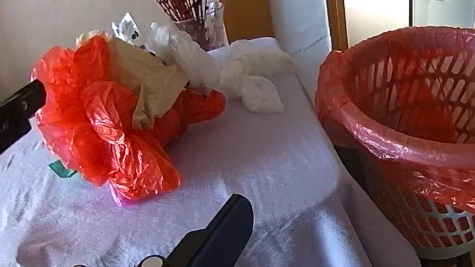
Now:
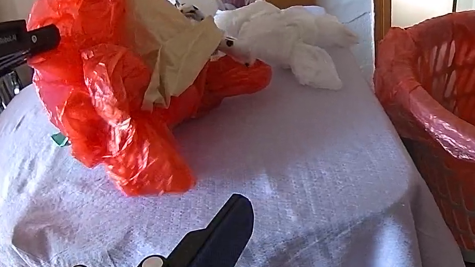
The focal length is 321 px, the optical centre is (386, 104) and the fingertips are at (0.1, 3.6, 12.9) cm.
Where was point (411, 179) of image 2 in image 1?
[340, 179]
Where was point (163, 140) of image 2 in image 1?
[153, 149]
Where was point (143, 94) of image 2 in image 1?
[132, 115]
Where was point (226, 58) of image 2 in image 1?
[188, 92]
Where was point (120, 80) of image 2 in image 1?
[113, 106]
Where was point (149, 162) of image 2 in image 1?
[144, 168]
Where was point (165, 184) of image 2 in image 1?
[158, 185]
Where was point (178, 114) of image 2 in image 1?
[164, 133]
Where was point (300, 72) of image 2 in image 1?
[248, 101]
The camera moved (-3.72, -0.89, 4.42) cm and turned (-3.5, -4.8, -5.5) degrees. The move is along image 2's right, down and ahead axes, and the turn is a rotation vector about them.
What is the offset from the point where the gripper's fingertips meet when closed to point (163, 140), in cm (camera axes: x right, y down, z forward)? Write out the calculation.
Match in image 1: (153, 149)
Lens distortion: too large to triangulate
Depth ≈ 16.6 cm
Right of the camera ≈ -14.0 cm
Down from the camera ≈ 2.3 cm
Offset = (right, down, depth) - fingertips = (-14.0, 2.3, 16.6) - (0.1, 3.6, 12.9) = (-14.1, -1.3, 3.7) cm
Between the fingers? no
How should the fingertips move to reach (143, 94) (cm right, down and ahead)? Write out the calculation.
Match in image 1: (132, 115)
Lens distortion: too large to triangulate
Depth ≈ 16.2 cm
Right of the camera ≈ -15.5 cm
Down from the camera ≈ -0.6 cm
Offset = (right, down, depth) - fingertips = (-15.5, -0.6, 16.2) - (0.1, 3.6, 12.9) = (-15.6, -4.2, 3.3) cm
Between the fingers? no
